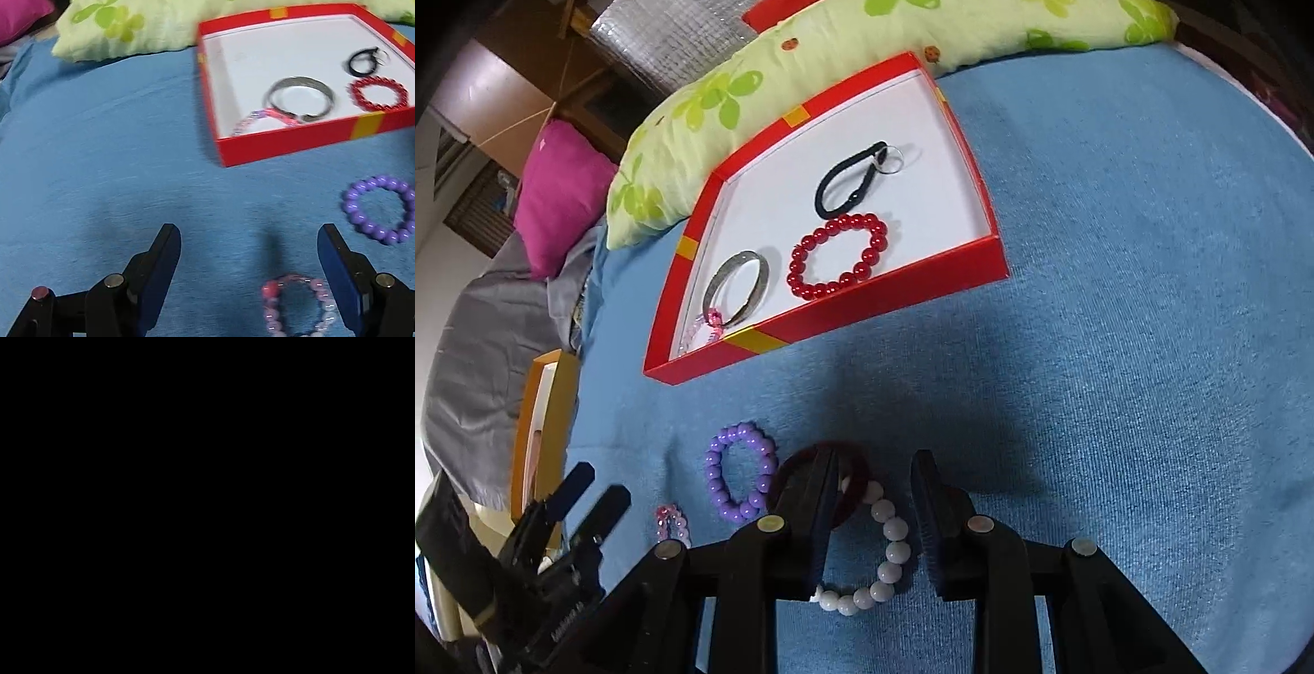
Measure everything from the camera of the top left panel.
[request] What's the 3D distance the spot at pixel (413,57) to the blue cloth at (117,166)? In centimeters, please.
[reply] 36.7 centimeters
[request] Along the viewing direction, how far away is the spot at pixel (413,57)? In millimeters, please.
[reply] 237 millimeters
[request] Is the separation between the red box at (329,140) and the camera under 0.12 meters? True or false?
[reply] false
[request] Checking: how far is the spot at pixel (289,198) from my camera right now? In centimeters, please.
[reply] 18.2 centimeters
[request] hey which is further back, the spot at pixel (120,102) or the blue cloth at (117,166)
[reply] the spot at pixel (120,102)
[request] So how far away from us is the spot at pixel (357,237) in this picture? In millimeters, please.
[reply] 150 millimeters
